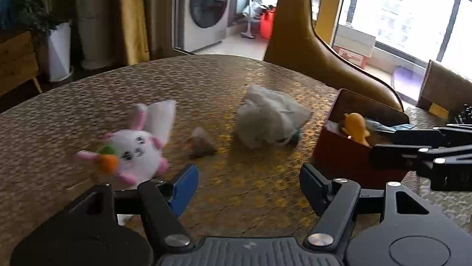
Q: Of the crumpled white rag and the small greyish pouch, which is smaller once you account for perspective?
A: the small greyish pouch
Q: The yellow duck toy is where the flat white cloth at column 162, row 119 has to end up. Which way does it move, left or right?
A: right
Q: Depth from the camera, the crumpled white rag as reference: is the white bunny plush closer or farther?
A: closer
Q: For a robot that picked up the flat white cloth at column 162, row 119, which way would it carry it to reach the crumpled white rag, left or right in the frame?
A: right
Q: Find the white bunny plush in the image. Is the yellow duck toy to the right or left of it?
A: right
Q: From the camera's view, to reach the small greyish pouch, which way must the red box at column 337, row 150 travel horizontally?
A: left
